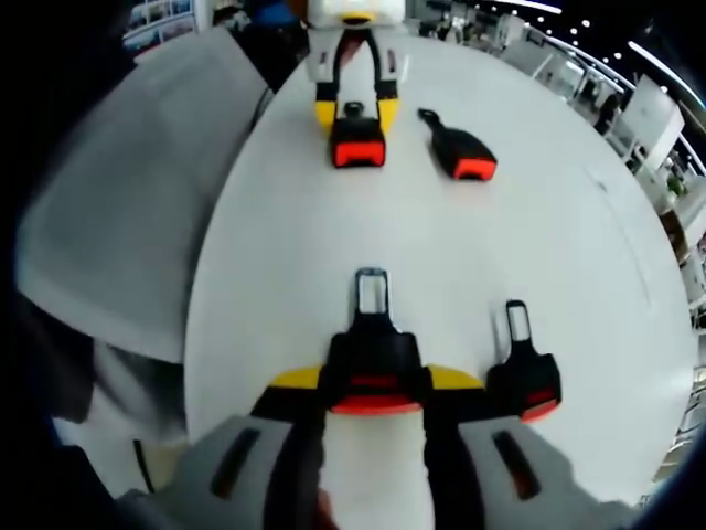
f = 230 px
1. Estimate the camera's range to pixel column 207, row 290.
Looks like 0.151 meters.
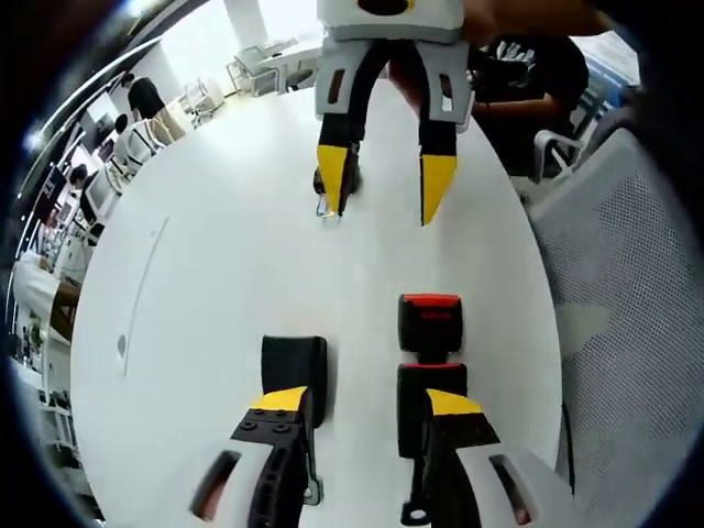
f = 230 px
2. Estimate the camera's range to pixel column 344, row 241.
Looks like 0.234 meters.
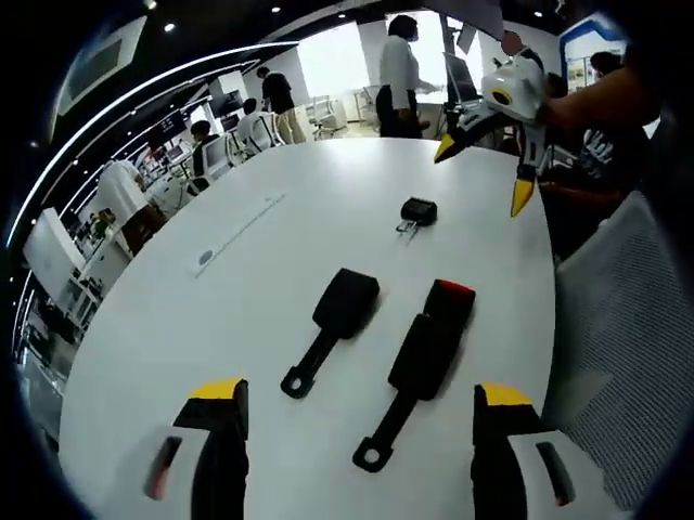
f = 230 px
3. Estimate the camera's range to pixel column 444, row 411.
Looks like 0.172 meters.
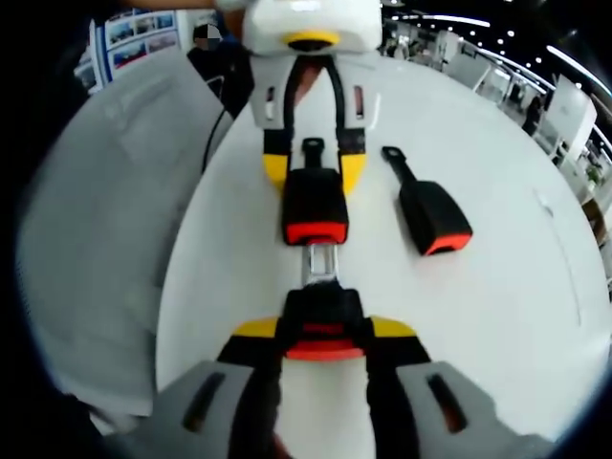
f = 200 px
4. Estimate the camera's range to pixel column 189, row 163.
Looks like 0.222 meters.
